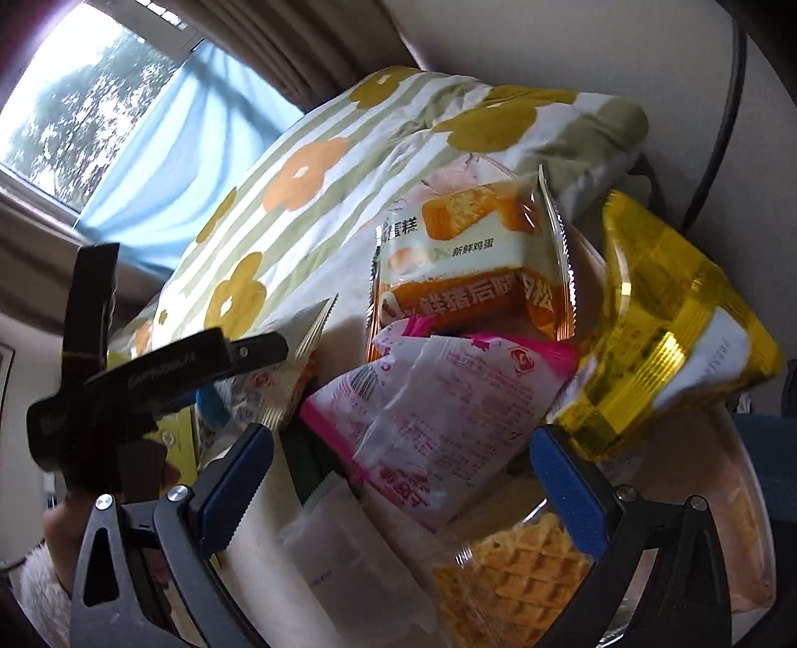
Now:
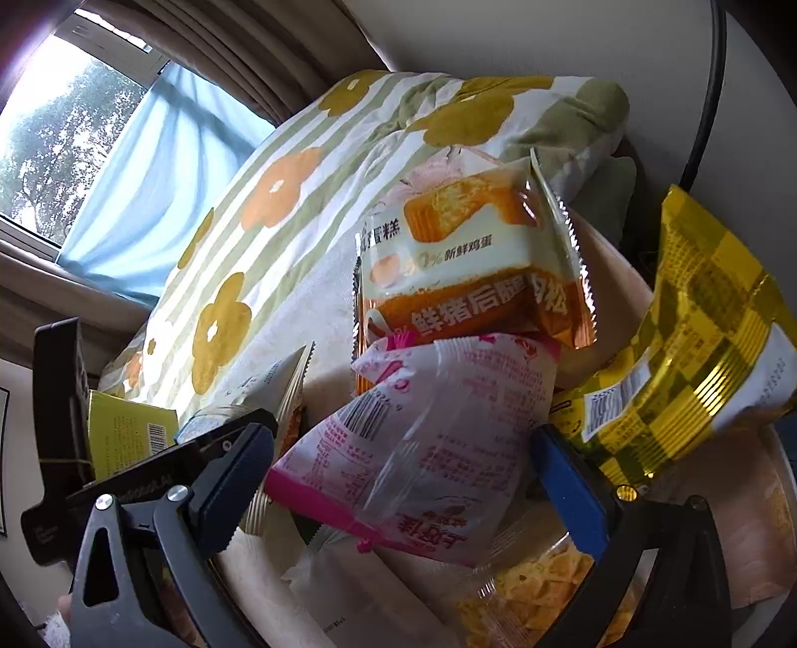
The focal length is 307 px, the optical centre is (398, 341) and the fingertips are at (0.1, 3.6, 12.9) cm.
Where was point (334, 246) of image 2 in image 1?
[355, 235]
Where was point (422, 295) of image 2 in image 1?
[431, 283]
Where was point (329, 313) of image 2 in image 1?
[345, 295]
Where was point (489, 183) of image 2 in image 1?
[497, 193]
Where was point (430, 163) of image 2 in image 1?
[450, 167]
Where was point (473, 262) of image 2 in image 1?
[475, 260]
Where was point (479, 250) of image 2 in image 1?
[482, 250]
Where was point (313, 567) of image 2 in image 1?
[308, 524]
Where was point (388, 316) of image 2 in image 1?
[400, 298]
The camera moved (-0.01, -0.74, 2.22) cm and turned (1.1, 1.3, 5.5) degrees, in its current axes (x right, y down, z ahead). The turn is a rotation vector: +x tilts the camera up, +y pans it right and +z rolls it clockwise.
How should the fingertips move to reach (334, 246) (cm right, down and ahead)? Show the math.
Match in image 1: (355, 235)
Lens distortion: small
Without the rotation = (355, 235) rotated by (-1.1, -1.3, -5.5) degrees = (339, 246)
Disparity in x = 339 - 334 = 5 px, too small to triangulate
Depth ≈ 22.8 cm
Right of the camera ≈ -5.0 cm
Down from the camera ≈ -7.4 cm
From the fingertips = (right, down, depth) - fingertips = (-5.0, -7.4, 22.8) - (0.1, 3.6, 12.9) = (-5.1, -11.0, 9.9) cm
Between the fingers? no
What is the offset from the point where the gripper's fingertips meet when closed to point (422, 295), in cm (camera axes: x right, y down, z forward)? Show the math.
Match in image 1: (431, 283)
Lens distortion: small
Without the rotation = (431, 283) rotated by (-1.1, -1.3, -5.5) degrees = (418, 287)
Disparity in y = 287 - 295 = -8 px, too small to triangulate
Depth ≈ 12.0 cm
Right of the camera = (x - centre x) · depth / focal length = (422 - 398) · 12.0 / 307 = 0.9 cm
Down from the camera = (y - centre y) · depth / focal length = (295 - 341) · 12.0 / 307 = -1.8 cm
From the fingertips = (right, down, depth) - fingertips = (0.9, -1.8, 12.0) - (0.1, 3.6, 12.9) = (0.8, -5.4, -0.9) cm
Between the fingers? no
